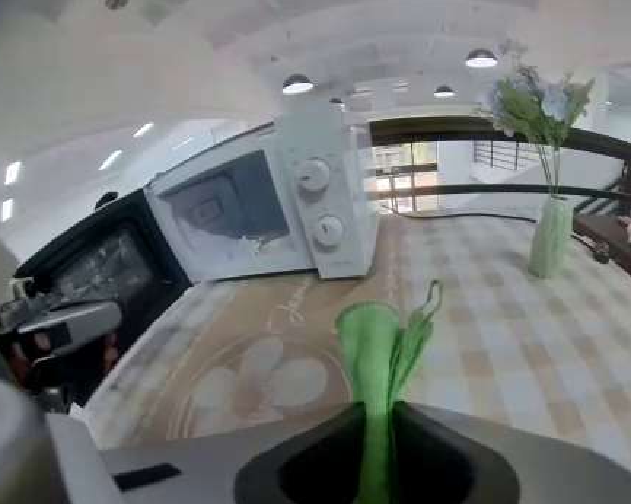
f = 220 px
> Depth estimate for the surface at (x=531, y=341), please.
0.149 m
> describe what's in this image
A gripper holds a green cloth over a table with a checked cover, with an open white microwave on the left and a vase of flowers on the right.
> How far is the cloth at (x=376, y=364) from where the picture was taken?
0.095 m
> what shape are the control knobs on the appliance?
Round
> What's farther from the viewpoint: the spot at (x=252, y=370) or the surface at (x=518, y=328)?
The spot at (x=252, y=370)
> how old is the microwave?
Can't tell the microwave's age from a photo.
